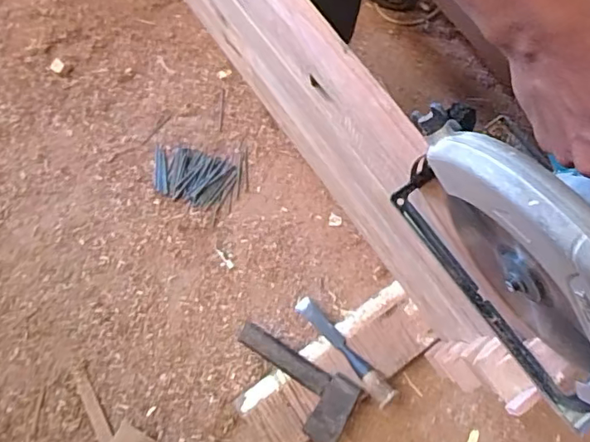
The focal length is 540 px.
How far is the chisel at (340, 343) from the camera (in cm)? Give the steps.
Edges: (301, 299), (390, 401)
True size ~ 24.8 cm
Apparent size = sqrt((390 - 301)**2 + (401 - 299)**2) = 135 px
Distance from the camera = focal length * true size / apparent size = 540 * 24.8 / 135 = 99.2 cm
